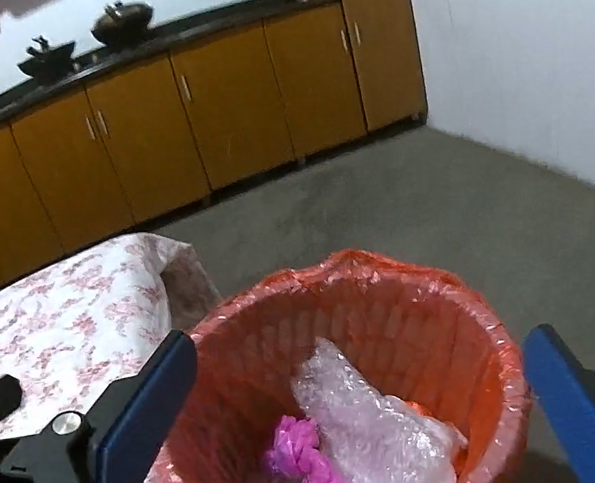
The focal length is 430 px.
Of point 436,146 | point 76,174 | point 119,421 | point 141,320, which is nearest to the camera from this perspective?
point 119,421

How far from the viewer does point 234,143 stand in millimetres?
1839

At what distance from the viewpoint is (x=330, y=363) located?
15.49 inches

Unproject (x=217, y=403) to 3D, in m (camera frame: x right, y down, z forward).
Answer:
(-0.078, 0.151, 0.374)

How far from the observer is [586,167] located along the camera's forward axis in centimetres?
126.0

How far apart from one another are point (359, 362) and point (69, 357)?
32.0 centimetres

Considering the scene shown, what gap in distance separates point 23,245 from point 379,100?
6.038ft

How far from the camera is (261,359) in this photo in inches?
16.45

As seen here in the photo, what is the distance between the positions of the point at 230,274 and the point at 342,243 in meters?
0.39

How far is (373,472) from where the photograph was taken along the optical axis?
0.32m

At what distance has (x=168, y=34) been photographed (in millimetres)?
1941

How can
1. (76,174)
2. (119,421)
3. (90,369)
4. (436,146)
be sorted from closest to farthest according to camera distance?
1. (119,421)
2. (90,369)
3. (76,174)
4. (436,146)

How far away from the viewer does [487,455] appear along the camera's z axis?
0.697ft

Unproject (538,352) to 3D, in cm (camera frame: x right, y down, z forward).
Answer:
(6.3, 3.1, 9.8)

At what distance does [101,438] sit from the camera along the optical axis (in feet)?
0.24

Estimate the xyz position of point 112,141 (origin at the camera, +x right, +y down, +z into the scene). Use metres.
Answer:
(-0.792, -0.402, 1.648)

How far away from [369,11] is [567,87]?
99.5 cm

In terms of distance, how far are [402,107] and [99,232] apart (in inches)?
62.57

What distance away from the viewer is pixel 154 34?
6.296ft

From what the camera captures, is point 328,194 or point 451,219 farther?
point 328,194

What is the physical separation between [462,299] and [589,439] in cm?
27.9

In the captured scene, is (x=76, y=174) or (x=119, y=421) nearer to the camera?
(x=119, y=421)

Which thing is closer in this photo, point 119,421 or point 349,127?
point 119,421
